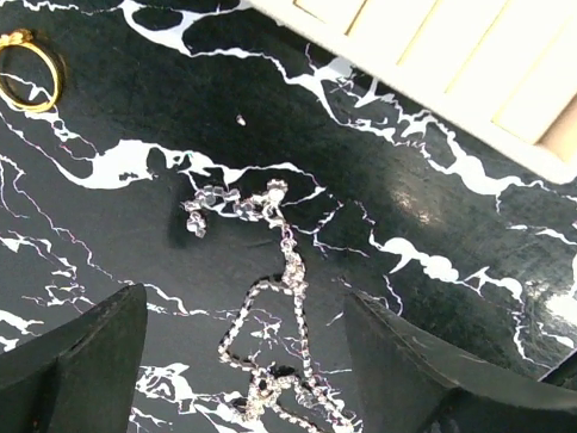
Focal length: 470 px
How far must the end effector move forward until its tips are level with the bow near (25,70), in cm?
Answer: 5.1 cm ahead.
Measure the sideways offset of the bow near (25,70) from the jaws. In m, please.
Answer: 0.070 m left.
